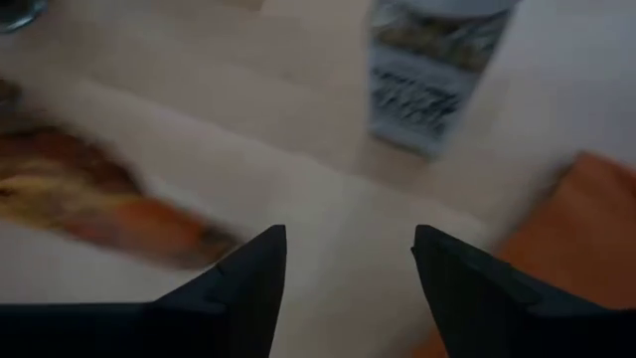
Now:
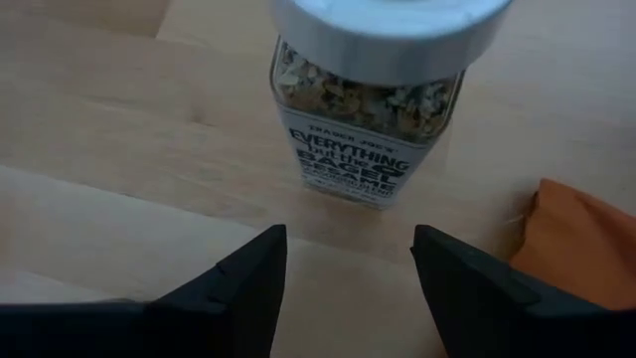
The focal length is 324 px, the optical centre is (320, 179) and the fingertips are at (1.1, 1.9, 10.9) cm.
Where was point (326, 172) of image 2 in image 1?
[393, 113]
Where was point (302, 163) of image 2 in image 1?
[375, 106]
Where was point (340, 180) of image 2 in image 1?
[403, 121]
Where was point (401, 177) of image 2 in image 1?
[453, 114]
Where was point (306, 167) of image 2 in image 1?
[377, 110]
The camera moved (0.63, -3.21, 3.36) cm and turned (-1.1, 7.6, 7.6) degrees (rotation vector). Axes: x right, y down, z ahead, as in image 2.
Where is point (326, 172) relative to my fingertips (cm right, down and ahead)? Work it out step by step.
Match in image 1: (393, 113)
Lens distortion: small
With the camera's turn undone = (393, 113) rotated by (1.1, -7.6, -7.6) degrees = (340, 102)
Disparity in y = 102 - 172 = -70 px
Pixels from centre = 102 - 179 = -77 px
Depth = (focal length * move down - pixels from centre * move ahead) / disparity = (324 * (-3.21) - (-77) * 3.36) / (-70) = (-1040.04 - (-258.72)) / (-70) = -781.32 / (-70) = 11.2 cm
Right of the camera = (x - centre x) * depth / focal length = (326 - 320) * 11.2 / 324 = 0.2 cm
Down from the camera = (y - centre y) * depth / focal length = (172 - 179) * 11.2 / 324 = -0.2 cm
From the fingertips = (right, down, depth) - fingertips = (0.2, -0.2, 11.2) - (1.1, 1.9, 10.9) = (-0.9, -2.1, 0.3) cm
Between the fingers? no
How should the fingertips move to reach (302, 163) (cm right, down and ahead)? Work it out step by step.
Match in image 1: (375, 106)
Lens distortion: small
With the camera's turn undone = (375, 106) rotated by (1.1, -7.6, -7.6) degrees = (321, 97)
Disparity in y = 97 - 163 = -66 px
Pixels from centre = 97 - 179 = -82 px
Depth = (focal length * move down - pixels from centre * move ahead) / disparity = (324 * (-3.21) - (-82) * 3.36) / (-66) = (-1040.04 - (-275.52)) / (-66) = -764.52 / (-66) = 11.6 cm
Right of the camera = (x - centre x) * depth / focal length = (302 - 320) * 11.6 / 324 = -0.6 cm
Down from the camera = (y - centre y) * depth / focal length = (163 - 179) * 11.6 / 324 = -0.6 cm
From the fingertips = (right, down, depth) - fingertips = (-0.6, -0.6, 11.6) - (1.1, 1.9, 10.9) = (-1.7, -2.5, 0.7) cm
Between the fingers? no
